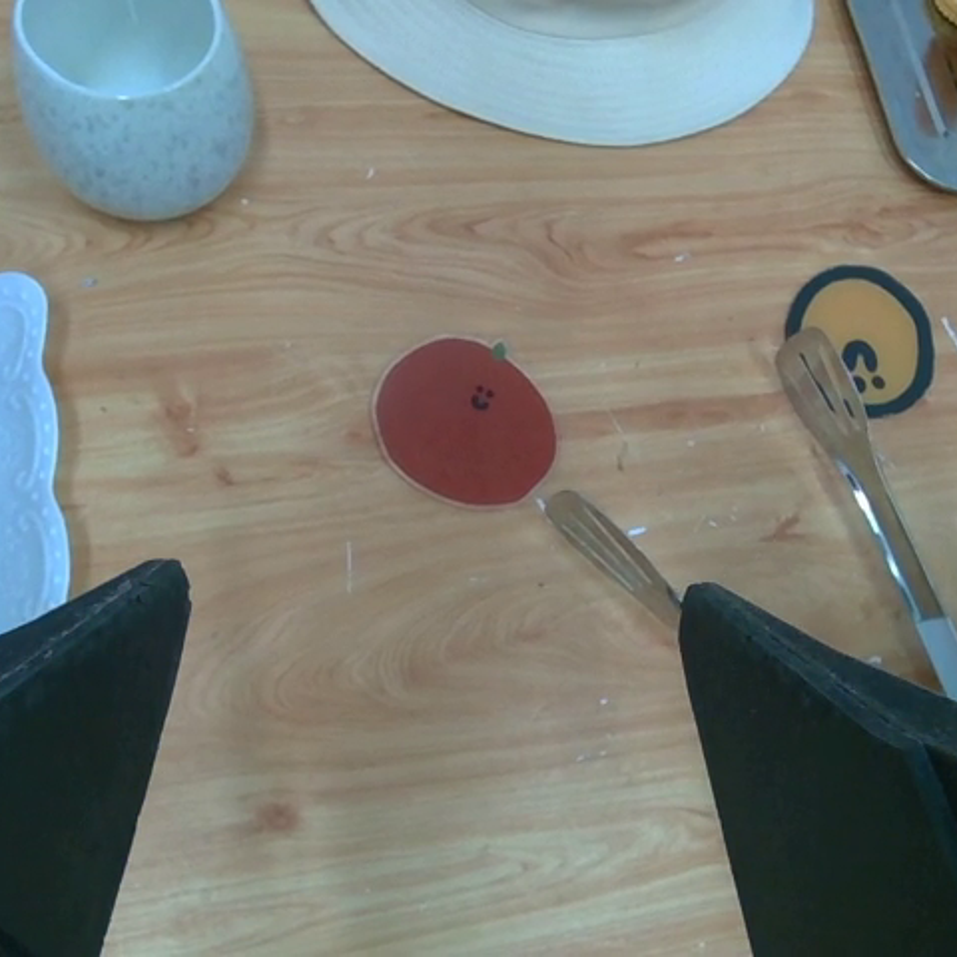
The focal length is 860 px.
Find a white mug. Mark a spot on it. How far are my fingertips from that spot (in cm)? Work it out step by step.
Where the fingertips would meet: at (431, 595), depth ≈ 14.9 cm
White mug: at (136, 98), depth ≈ 32.0 cm
Ahead = object depth - fingertip depth = 32.0 - 14.9 = 17.1 cm
Right of the fingertips ≈ -11.2 cm
Down from the fingertips ≈ -16.4 cm
Straight-line distance = √(ahead² + right² + down²) = √(17.1² + (-11.2)² + (-16.4)²) = 26.2 cm
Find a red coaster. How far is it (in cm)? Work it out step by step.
Position in the image: (465, 427)
Edges: (404, 354), (523, 497)
Size in pixels = √((523 - 404)² + (497 - 354)²) = 186 px
Real size ≈ 8.6 cm
Depth = focal length × real size / size in pixels = 860 × 8.6 / 186 = 39.8 cm
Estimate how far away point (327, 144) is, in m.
0.43
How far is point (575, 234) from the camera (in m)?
0.44
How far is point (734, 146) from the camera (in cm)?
47.1
